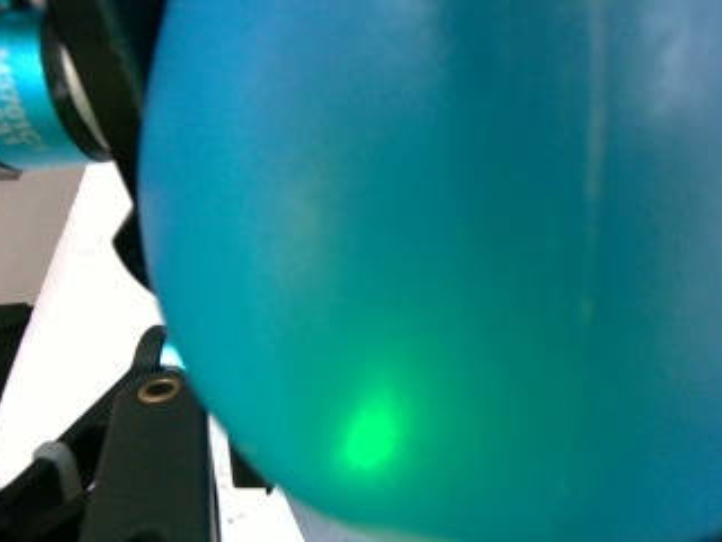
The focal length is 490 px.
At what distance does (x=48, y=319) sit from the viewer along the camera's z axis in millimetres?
263

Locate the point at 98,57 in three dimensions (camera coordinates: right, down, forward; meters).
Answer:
(-0.022, -0.018, 0.040)

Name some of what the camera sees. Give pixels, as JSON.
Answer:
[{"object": "blue bottle", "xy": [488, 258]}]

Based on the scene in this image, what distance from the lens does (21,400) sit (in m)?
0.238

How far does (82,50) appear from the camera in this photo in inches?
1.56

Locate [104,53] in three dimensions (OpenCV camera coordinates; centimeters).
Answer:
(-2.1, -1.8, 3.9)

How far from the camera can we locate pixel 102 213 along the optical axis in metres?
0.307

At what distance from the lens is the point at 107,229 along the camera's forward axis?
30.0 centimetres

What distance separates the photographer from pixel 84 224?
30.1cm

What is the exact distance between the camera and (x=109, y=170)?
12.88 inches

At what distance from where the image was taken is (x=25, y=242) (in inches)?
40.62
